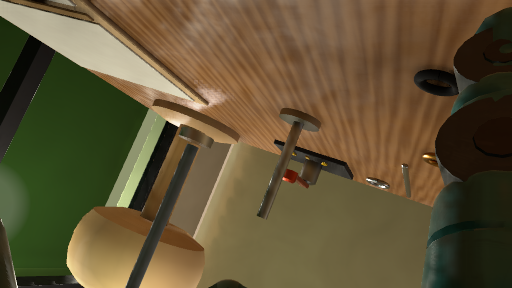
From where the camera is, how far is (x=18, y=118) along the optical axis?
112.2 cm

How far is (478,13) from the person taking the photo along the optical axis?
0.24 metres

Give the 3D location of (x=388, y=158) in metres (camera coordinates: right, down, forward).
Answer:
(0.210, 0.023, 0.660)

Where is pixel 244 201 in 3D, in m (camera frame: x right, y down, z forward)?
(-0.071, 0.355, 2.571)

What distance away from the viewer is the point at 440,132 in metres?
0.08

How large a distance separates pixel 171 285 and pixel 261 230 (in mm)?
1633

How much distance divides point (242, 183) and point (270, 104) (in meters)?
2.01

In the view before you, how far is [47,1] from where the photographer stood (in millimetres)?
531

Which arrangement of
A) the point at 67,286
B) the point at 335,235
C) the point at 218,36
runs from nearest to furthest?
the point at 218,36 → the point at 67,286 → the point at 335,235

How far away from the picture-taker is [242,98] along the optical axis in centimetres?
65.6

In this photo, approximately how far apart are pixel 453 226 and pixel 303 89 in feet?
1.43

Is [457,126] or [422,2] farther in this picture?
[422,2]

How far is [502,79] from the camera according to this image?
0.08m

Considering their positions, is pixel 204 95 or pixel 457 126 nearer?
pixel 457 126

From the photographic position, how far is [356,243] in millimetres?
2294

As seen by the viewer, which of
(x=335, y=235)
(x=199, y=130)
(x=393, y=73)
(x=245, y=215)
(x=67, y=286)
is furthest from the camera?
(x=245, y=215)

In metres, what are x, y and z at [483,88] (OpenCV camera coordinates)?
(0.046, -0.011, 0.084)

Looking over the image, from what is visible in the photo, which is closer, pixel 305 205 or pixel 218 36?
pixel 218 36

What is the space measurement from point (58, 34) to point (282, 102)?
38.9 centimetres

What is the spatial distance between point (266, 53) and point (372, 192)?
6.719 feet

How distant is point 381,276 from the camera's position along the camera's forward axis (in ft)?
7.25

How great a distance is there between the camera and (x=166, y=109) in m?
0.95

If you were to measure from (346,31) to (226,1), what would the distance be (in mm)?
105
